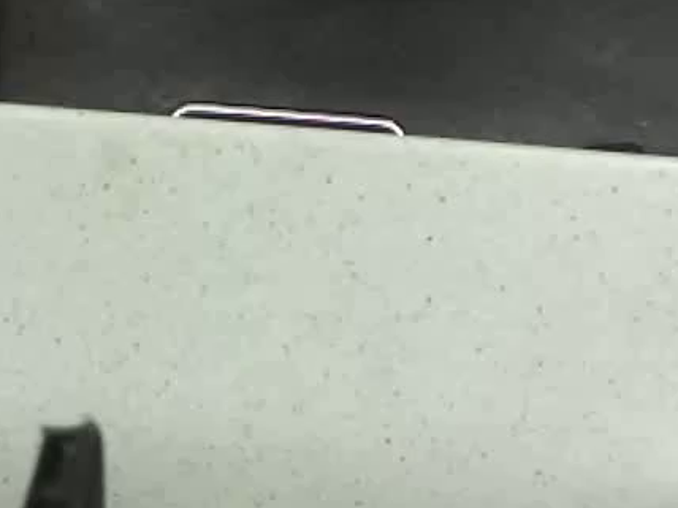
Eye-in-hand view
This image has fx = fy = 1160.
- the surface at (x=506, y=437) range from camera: 41 cm
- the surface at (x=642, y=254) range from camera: 41 cm
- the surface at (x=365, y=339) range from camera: 41 cm
